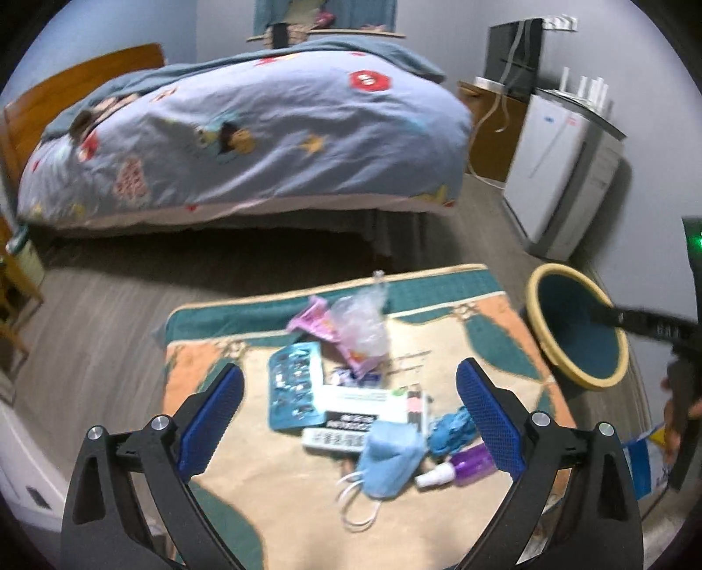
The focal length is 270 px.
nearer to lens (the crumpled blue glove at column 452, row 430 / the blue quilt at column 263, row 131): crumpled blue glove
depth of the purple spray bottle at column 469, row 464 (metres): 0.214
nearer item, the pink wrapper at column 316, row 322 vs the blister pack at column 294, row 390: blister pack
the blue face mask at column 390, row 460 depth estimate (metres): 0.210
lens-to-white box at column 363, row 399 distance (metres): 0.272
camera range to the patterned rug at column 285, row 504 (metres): 0.203
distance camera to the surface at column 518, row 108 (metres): 0.926
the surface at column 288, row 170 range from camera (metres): 0.464
